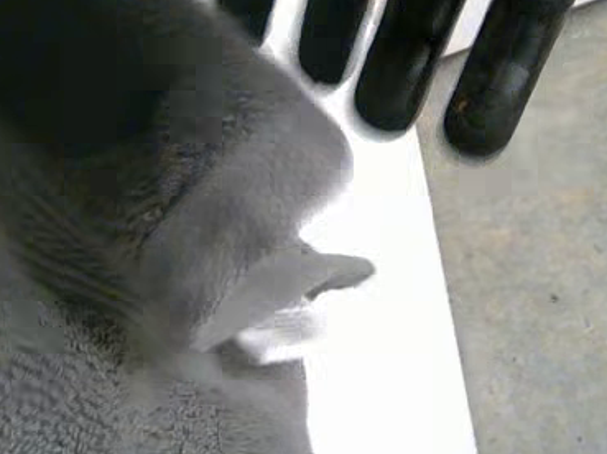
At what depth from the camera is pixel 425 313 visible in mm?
601

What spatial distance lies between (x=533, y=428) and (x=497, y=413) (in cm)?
3.3

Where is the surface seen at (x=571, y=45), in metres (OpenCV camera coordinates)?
(0.323, -0.220, 0.778)

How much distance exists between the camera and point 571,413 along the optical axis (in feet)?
1.94

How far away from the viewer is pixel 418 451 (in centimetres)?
46.0

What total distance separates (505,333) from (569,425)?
99 mm

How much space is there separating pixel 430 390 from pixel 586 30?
19.76 inches

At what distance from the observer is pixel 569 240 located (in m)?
0.66

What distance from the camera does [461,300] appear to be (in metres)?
0.69

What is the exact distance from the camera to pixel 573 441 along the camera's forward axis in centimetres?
58.0

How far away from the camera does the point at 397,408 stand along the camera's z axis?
0.45m

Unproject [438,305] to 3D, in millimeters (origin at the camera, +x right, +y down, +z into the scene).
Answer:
(131, 75, 651)

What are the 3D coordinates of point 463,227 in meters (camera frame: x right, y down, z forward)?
(0.174, -0.001, 0.726)

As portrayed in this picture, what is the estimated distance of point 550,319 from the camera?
2.089ft

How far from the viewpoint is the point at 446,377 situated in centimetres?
59.3
